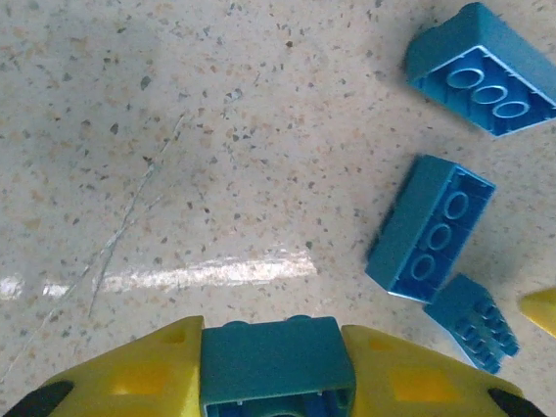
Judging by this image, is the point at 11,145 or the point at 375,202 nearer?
the point at 11,145

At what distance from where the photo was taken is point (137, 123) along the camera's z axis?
13.0cm

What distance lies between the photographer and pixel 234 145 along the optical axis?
0.480ft

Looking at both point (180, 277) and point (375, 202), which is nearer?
point (180, 277)

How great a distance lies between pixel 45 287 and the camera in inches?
5.42

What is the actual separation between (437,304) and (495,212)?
2.45 inches

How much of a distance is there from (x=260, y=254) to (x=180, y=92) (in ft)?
0.246

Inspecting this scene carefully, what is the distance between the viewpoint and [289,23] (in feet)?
0.453

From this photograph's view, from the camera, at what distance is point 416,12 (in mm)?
156

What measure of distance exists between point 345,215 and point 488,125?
0.080 m

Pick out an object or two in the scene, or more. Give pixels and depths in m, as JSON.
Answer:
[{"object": "blue brick", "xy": [275, 363], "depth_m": 0.079}]

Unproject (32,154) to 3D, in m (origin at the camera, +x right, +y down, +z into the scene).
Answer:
(-0.080, -0.018, 0.122)

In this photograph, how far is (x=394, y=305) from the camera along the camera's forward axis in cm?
21.2

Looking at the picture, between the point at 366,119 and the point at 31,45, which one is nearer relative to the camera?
the point at 31,45

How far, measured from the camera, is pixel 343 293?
0.636 ft

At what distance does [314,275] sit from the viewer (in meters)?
0.183

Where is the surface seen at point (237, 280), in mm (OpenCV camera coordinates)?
(-18, 32, 168)

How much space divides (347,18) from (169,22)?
0.067m
